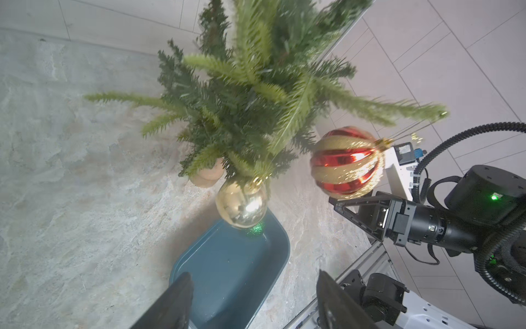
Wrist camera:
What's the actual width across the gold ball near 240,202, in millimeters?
about 55 millimeters

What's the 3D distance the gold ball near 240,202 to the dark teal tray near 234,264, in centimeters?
about 26.8 centimeters

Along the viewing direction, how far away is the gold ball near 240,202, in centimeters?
about 18.8 centimeters

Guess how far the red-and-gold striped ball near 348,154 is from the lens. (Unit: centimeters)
about 17.4 centimeters

